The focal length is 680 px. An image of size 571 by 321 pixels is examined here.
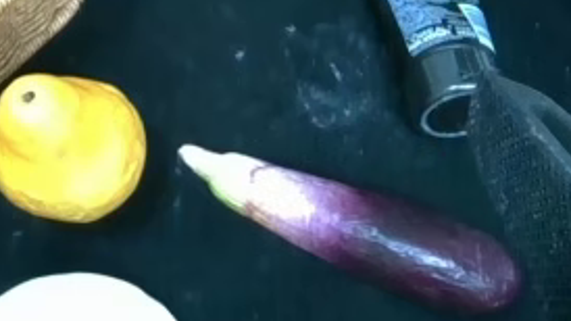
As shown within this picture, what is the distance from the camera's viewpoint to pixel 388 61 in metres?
0.407

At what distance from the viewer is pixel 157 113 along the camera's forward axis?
0.354 metres

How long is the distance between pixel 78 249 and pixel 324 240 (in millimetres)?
118

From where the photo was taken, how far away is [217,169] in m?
0.336

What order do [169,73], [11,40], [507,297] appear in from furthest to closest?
[169,73]
[507,297]
[11,40]

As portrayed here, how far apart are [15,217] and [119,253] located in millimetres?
54

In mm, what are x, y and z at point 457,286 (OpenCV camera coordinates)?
(76, 57, 328)

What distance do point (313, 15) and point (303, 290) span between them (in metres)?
0.163

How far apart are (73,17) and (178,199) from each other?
4.70 inches

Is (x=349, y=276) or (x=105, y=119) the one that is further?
(x=349, y=276)

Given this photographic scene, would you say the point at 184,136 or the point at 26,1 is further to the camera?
the point at 184,136

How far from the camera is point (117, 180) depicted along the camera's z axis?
0.293 meters

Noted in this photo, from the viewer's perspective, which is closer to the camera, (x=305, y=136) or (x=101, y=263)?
(x=101, y=263)

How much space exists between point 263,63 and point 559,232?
0.290 meters

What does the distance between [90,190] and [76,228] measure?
4.4 centimetres

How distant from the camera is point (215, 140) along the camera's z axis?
358 millimetres

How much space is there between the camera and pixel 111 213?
12.92 inches

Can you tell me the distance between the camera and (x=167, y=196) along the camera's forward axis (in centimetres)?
34.0

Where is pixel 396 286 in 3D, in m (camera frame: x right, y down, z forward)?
(0.050, 0.059, 0.334)

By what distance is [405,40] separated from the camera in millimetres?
382

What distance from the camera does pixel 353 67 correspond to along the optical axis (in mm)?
398

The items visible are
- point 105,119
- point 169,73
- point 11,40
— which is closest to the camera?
point 105,119

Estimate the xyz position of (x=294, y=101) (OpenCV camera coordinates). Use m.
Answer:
(0.004, -0.033, 0.380)
